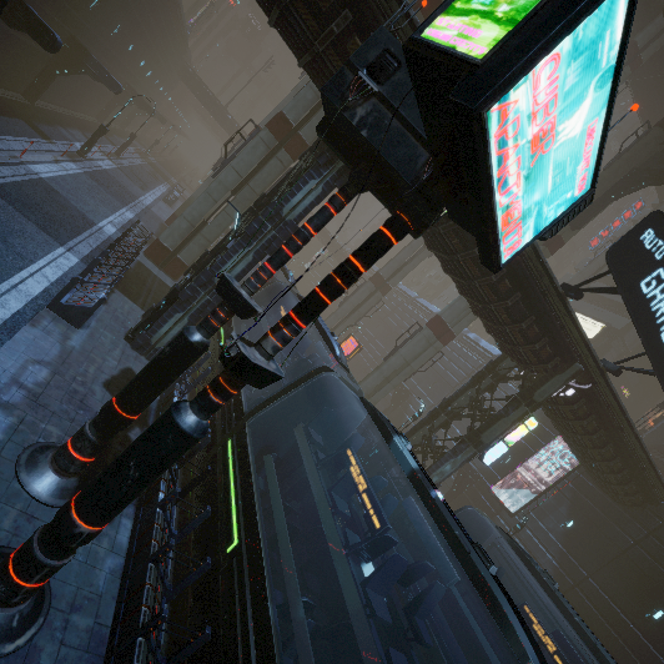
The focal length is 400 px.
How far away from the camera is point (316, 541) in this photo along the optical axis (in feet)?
30.4

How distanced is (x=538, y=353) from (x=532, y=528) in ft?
52.3

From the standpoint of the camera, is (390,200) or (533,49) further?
(390,200)

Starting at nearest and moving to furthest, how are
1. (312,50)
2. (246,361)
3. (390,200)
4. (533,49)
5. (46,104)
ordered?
1. (533,49)
2. (246,361)
3. (390,200)
4. (312,50)
5. (46,104)

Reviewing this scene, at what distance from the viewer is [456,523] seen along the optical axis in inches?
255

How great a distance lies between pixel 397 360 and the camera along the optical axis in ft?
90.4

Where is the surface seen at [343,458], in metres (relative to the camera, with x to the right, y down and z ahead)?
(0.20, 2.44, 7.61)

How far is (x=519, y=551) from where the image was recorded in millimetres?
11742

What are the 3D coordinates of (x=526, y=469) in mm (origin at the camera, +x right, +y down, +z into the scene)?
(14165, 10236, 30241)

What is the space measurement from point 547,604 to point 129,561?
26.7 m

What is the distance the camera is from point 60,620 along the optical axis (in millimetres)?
5472

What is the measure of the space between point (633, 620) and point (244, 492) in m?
24.8

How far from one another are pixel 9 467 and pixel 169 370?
10.8 ft

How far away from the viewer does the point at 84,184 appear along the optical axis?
21370mm

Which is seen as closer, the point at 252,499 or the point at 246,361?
the point at 246,361

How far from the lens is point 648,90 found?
4166 cm

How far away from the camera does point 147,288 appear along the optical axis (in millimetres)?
17755

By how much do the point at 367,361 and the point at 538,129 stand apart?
48.0m

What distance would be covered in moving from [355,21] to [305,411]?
10.4 metres

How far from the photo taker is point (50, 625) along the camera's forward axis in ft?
17.5

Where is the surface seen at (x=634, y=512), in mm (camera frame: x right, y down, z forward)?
(17712, 10692, 24560)

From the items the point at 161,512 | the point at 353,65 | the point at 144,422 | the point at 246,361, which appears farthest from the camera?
the point at 144,422

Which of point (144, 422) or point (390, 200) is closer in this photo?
point (390, 200)
